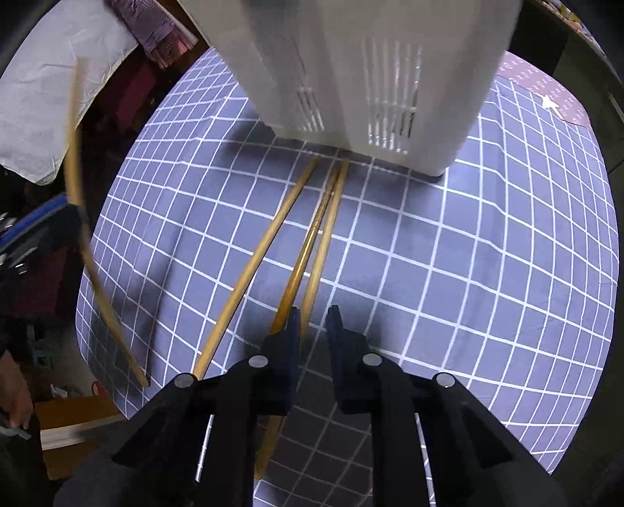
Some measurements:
Quick one: pixel (347, 131) or pixel (251, 130), which is farther out from the camera? Tell me briefly. -> Pixel (251, 130), I'd say.
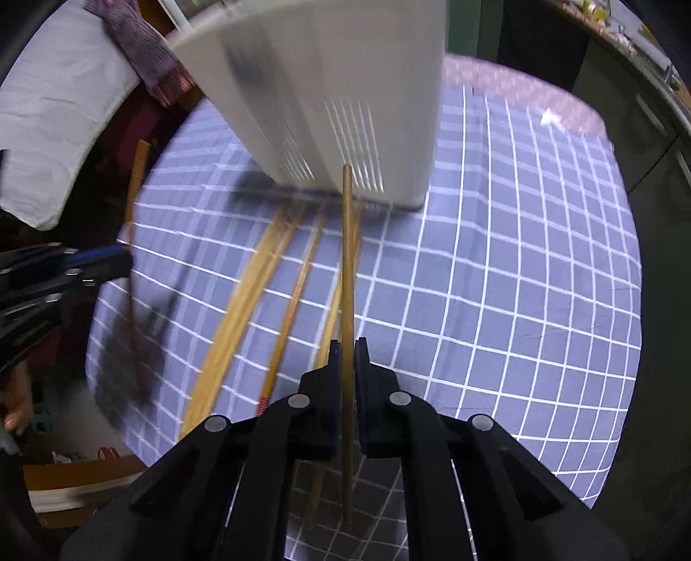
Quick one: pixel (377, 472) or pixel (146, 398), which is farther out from the camera? Tell me briefly. -> Pixel (146, 398), I'd say.
